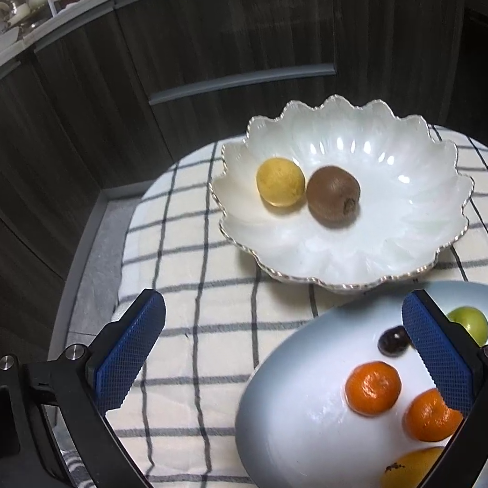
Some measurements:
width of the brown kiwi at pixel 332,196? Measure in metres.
0.058m
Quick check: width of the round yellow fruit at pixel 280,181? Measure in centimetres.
5.6cm
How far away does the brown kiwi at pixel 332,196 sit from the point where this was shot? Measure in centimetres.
29.9cm
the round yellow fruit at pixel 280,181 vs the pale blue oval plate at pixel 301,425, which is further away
the round yellow fruit
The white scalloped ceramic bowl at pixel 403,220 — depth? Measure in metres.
0.318m
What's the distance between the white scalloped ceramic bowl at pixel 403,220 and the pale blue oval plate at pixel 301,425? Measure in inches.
9.7in
